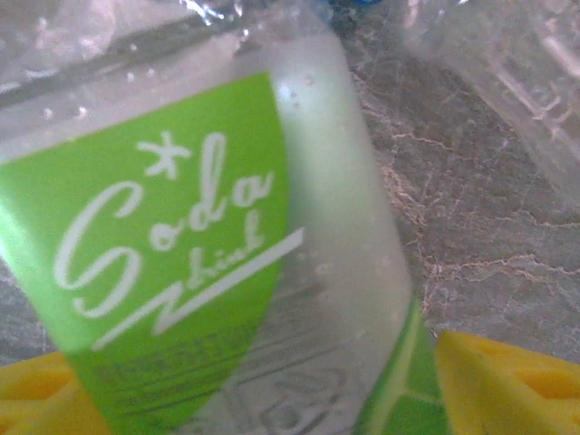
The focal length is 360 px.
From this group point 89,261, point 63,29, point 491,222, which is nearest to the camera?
point 89,261

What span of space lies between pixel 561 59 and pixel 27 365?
15.1 cm

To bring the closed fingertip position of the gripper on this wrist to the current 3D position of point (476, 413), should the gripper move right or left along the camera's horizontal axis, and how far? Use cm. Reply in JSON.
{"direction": "right", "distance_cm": 3.9}

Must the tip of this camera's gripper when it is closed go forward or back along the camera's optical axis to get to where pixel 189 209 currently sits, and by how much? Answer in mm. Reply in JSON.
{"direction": "back", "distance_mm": 40}

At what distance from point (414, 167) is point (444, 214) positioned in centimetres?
1.8

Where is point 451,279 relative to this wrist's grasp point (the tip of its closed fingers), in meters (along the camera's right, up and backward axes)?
(0.050, 0.015, -0.018)

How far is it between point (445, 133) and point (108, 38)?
0.305ft

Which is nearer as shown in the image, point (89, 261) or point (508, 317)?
point (89, 261)

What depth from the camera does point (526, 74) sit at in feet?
0.324

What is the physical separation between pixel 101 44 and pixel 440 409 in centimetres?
11.6

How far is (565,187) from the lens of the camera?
0.353 ft

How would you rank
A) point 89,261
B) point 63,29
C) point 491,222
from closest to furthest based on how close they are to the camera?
point 89,261
point 63,29
point 491,222

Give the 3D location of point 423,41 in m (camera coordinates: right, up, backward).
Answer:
(0.035, 0.047, -0.095)

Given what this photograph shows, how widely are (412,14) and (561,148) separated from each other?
0.196ft

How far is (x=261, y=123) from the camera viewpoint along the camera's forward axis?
2.18 inches

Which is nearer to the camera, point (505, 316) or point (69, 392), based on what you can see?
point (69, 392)

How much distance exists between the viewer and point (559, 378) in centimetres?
7.0

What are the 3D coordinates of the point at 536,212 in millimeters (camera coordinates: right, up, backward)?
(75, 1, -109)

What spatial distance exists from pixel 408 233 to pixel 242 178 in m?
0.068

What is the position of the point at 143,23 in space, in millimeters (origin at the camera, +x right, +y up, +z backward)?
(-37, 47, -87)

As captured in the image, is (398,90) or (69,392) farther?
(398,90)

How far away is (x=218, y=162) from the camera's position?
0.054 metres

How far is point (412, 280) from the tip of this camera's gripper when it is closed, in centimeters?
4.3

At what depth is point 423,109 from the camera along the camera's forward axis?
0.099 meters

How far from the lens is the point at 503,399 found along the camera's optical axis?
6.6cm

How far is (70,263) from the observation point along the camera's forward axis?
5.1 centimetres

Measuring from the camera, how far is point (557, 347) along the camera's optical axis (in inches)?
4.75
